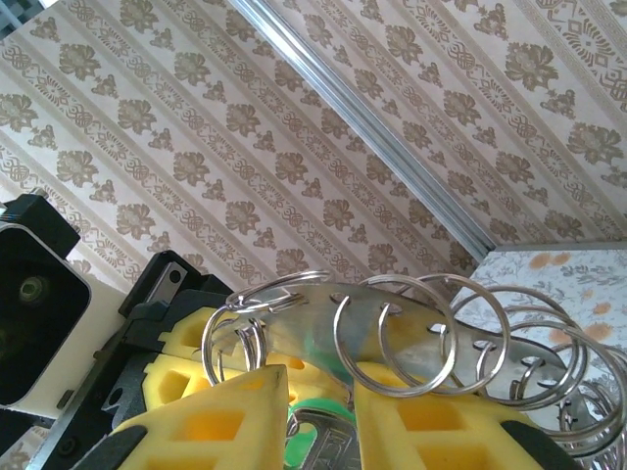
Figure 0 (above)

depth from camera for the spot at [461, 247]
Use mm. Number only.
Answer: 869
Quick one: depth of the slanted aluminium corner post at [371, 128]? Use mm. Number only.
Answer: 802
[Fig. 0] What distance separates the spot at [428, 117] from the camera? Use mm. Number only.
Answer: 684
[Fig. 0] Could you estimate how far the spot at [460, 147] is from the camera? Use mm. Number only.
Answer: 686
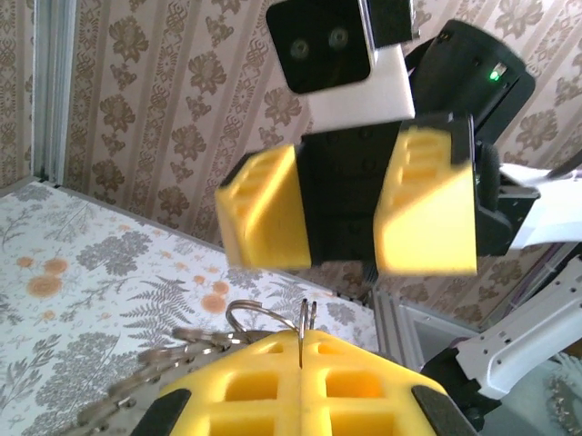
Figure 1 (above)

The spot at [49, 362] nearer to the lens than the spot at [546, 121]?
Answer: yes
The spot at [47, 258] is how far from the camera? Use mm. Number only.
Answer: 527
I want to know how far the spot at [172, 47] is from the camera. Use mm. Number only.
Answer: 596
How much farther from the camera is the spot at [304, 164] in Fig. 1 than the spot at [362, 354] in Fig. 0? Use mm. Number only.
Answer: 77
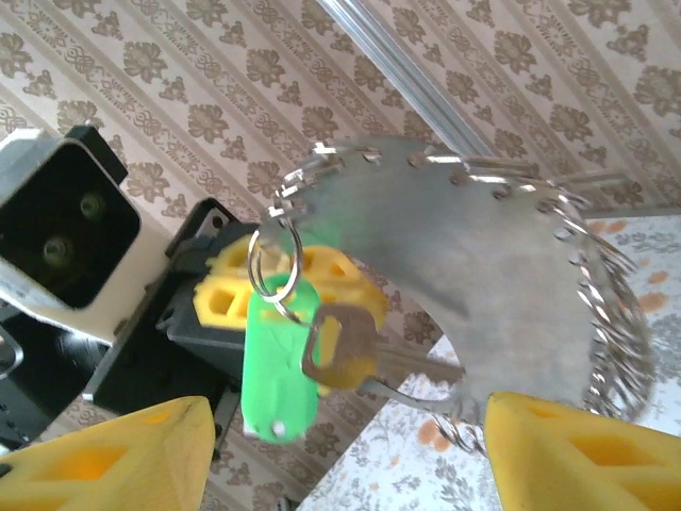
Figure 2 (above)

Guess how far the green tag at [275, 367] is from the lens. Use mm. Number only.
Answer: 121
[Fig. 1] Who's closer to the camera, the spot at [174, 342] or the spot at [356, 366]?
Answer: spot at [356, 366]
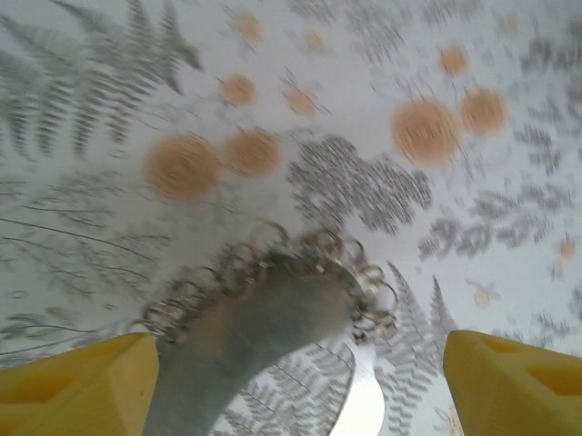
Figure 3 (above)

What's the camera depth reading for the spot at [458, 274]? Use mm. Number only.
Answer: 205
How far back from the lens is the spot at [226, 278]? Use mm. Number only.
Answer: 194
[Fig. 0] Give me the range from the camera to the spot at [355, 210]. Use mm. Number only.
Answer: 810
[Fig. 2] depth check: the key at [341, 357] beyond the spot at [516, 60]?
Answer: no
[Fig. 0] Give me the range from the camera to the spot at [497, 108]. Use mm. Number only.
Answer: 563
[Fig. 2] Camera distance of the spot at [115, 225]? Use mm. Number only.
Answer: 144
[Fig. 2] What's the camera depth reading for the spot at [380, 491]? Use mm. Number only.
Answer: 590
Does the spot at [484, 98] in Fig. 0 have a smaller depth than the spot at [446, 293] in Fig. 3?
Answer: no
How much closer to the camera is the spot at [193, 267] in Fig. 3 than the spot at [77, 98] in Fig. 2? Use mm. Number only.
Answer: 462
